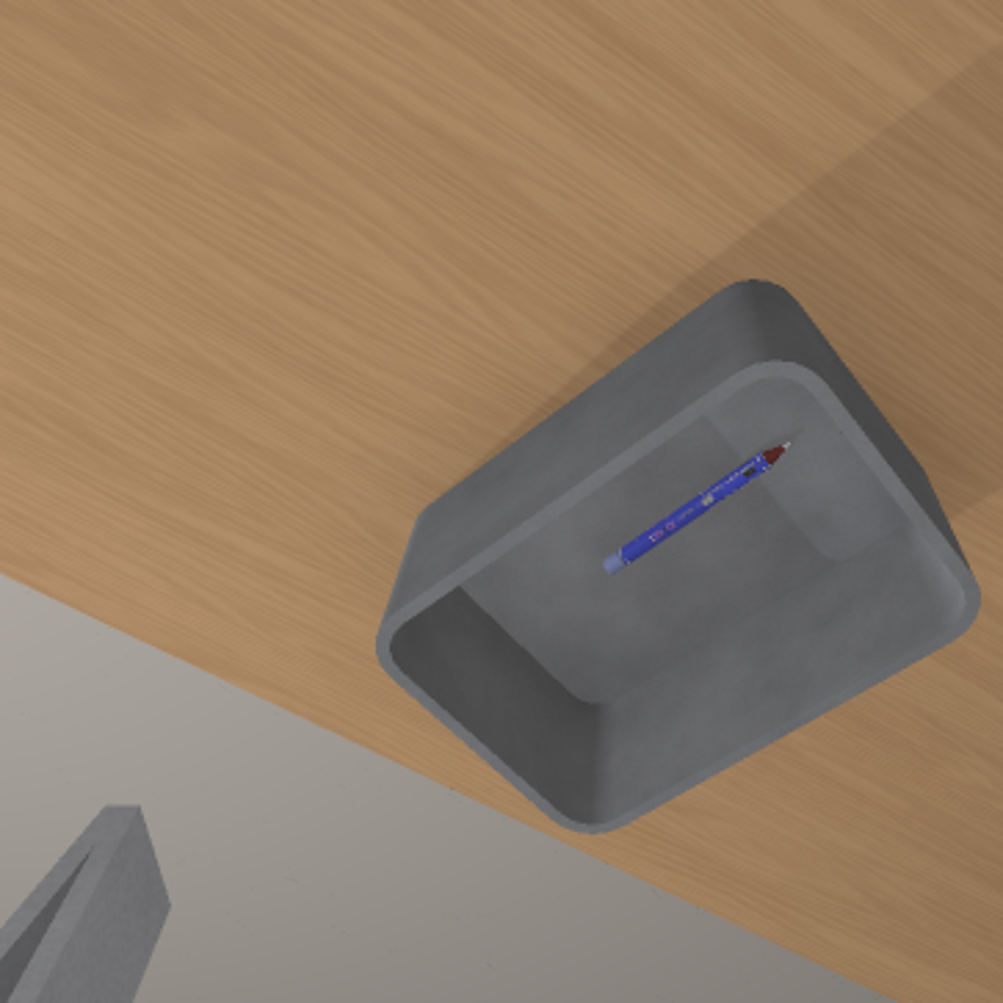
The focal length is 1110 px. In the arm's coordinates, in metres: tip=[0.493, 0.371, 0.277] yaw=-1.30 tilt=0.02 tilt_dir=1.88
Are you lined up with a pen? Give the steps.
Pen: pixel (692, 509)
Going straight down, the gripper lands at: (633, 170)
Offset right in the picture ≈ 0.024 m
Offset up in the picture ≈ -0.131 m
Picture right, in the arm's axes = (cos(yaw), sin(yaw)) = (cos(-1.30), sin(-1.30)) = (0.267, -0.964)
Picture up, in the arm's axes = (-sin(yaw), cos(yaw)) = (0.964, 0.267)
Move = offset right × picture right + offset up × picture up = 0.024 × (0.267, -0.964) + (-0.131) × (0.964, 0.267) = (-0.120, -0.058) m
Target = tip + move = (0.493, 0.371) + (-0.120, -0.058) = (0.373, 0.313) m
Length of the move = √((-0.120)² + (-0.058)²) = 0.133 m
Lined up (within 0.02 m)? 0.133 ≥ 0.02, so no
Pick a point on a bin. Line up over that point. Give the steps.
Bin: pixel (697, 606)
Going straight down, the gripper lands at: (633, 170)
Offset right in the picture ≈ 0.027 m
Offset up in the picture ≈ -0.183 m
Picture right, in the arm's axes = (cos(yaw), sin(yaw)) = (cos(-1.30), sin(-1.30)) = (0.267, -0.964)
Picture up, in the arm's axes = (-sin(yaw), cos(yaw)) = (0.964, 0.267)
Move = offset right × picture right + offset up × picture up = 0.027 × (0.267, -0.964) + (-0.183) × (0.964, 0.267) = (-0.169, -0.075) m
Target = tip + move = (0.493, 0.371) + (-0.169, -0.075) = (0.324, 0.296) m
Length of the move = √((-0.169)² + (-0.075)²) = 0.185 m
Lined up to begin with (within 0.02 m)? 0.185 ≥ 0.02, so no
